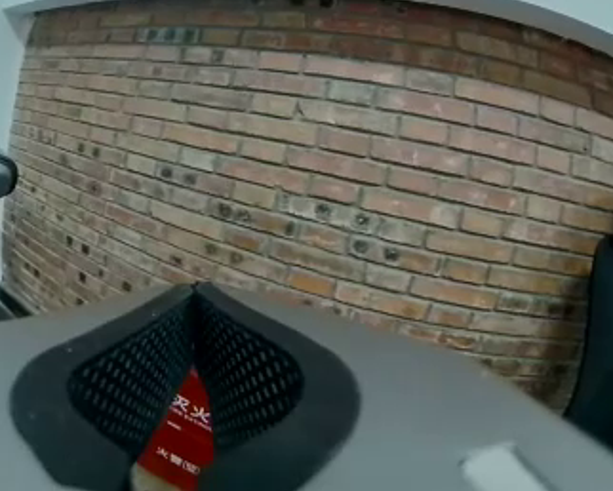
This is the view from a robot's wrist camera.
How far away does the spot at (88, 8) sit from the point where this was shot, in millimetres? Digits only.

566

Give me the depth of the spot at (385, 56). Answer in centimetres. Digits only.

61.3

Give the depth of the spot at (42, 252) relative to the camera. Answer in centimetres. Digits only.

86.0

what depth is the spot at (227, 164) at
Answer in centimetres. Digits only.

71.0

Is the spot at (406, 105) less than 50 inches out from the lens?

yes

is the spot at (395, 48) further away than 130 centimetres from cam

no

